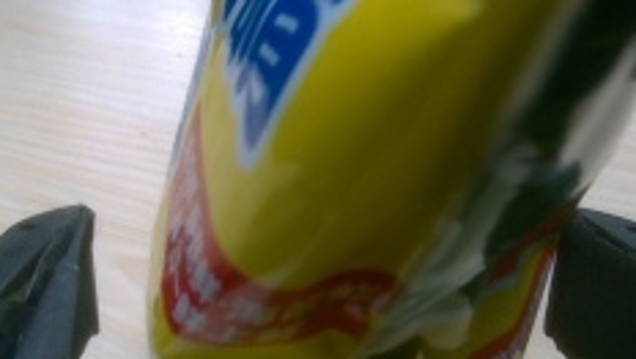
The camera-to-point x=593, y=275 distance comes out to 89 millimetres.
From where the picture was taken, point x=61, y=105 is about 331 millimetres away.
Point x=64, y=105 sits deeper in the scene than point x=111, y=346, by 143 millimetres.
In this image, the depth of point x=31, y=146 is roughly 295 millimetres.
